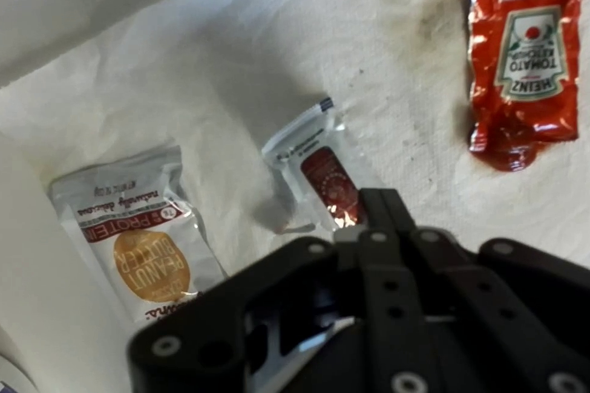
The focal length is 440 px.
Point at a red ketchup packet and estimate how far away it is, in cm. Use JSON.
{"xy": [532, 61], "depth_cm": 17.0}
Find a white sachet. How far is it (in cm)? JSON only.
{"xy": [324, 169], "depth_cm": 18.5}
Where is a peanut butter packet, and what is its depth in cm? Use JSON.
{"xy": [147, 236], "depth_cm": 20.8}
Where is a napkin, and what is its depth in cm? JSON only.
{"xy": [419, 138], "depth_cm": 18.8}
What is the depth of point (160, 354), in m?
0.08
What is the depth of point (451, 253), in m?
0.12
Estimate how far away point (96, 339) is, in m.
0.25
